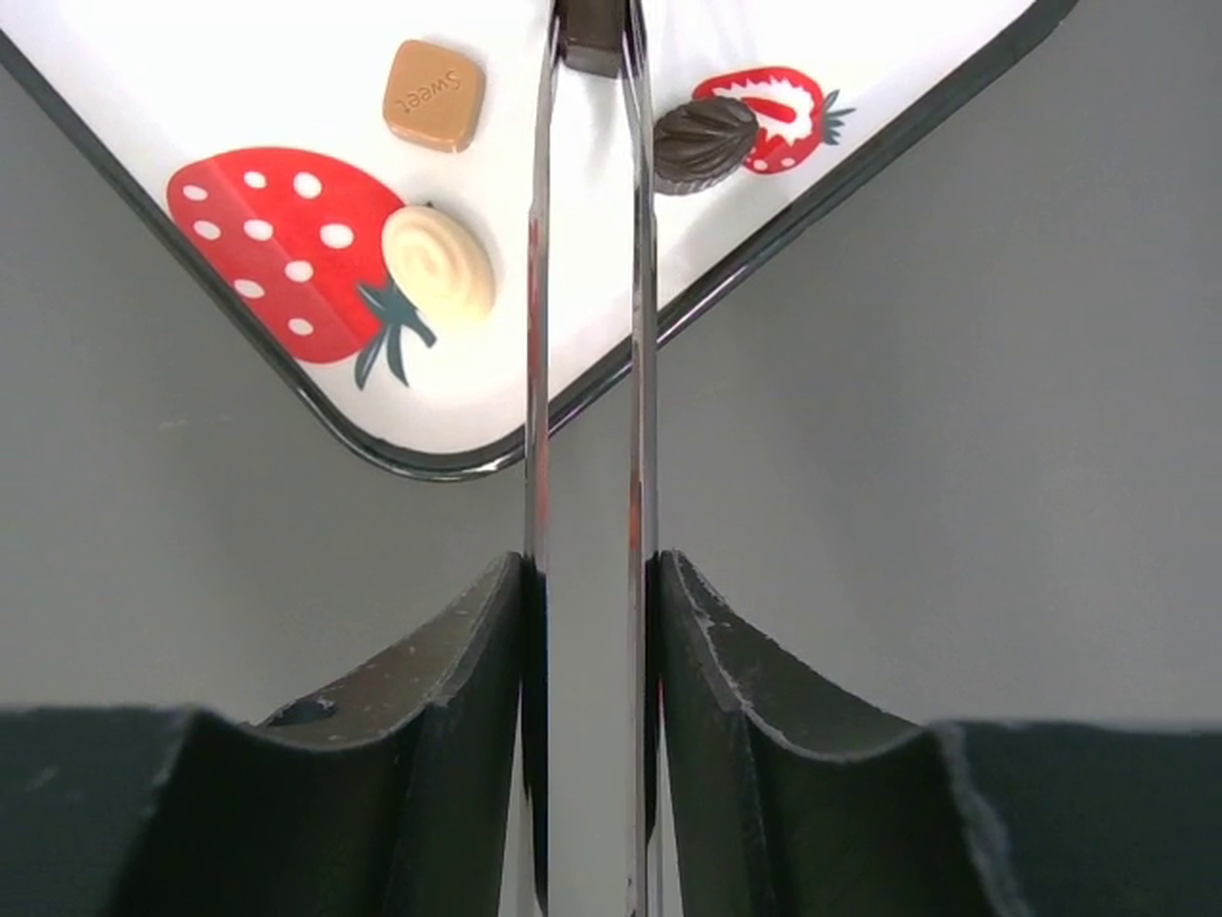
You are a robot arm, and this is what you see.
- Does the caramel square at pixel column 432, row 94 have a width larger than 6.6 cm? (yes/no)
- no
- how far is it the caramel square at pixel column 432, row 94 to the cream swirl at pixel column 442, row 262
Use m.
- Best guess: 0.047 m.
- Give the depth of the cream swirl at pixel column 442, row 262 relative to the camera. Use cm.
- 21.9 cm.
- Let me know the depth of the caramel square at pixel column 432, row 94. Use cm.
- Looks like 21.3 cm.
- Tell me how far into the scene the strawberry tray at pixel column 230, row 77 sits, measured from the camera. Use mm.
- Looks like 215 mm.
